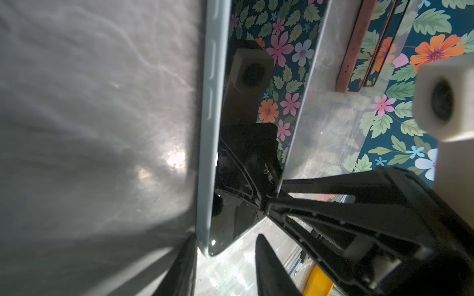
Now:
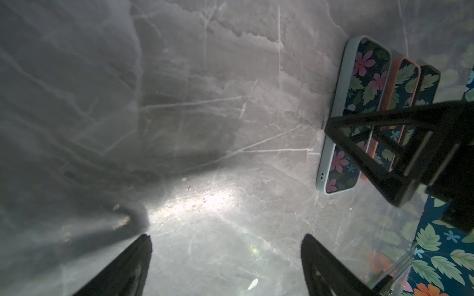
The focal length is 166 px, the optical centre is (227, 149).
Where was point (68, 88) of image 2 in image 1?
out of view
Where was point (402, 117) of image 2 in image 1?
moved
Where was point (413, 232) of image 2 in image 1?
[352, 163]
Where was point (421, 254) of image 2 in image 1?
hidden
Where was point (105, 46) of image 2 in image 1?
out of view
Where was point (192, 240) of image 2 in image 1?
out of view
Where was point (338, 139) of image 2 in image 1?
moved
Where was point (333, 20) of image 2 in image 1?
out of view
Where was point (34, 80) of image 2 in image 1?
out of view
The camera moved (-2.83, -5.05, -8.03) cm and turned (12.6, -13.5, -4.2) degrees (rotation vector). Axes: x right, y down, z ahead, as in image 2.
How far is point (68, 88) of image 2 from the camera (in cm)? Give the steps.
Match in image 1: out of view, so can't triangulate
Depth ≈ 7.3 cm
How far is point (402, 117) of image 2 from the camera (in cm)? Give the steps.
Match in image 1: it moved, so can't triangulate
Depth ≈ 11.0 cm
